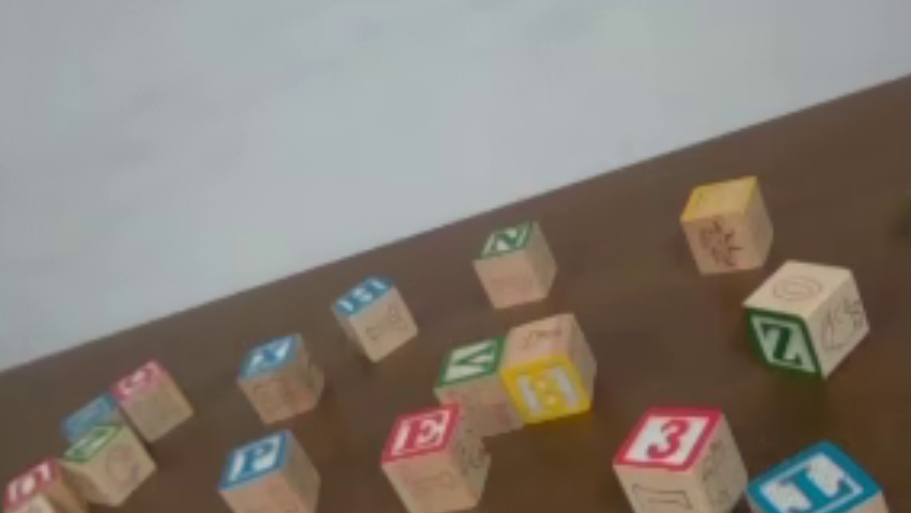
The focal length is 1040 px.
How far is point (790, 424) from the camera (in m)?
0.378
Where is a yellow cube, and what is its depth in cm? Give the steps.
Pixel: (550, 367)
Endpoints: (533, 325), (562, 414)
Apparent size = √((562 − 533)² + (414 − 325)²) = 94 px
True size ≈ 3.9 cm
Distance from the camera = focal length × true size ÷ apparent size = 1040 × 3.9 ÷ 94 = 43.1 cm
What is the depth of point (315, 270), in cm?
69.7
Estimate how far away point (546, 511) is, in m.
0.393
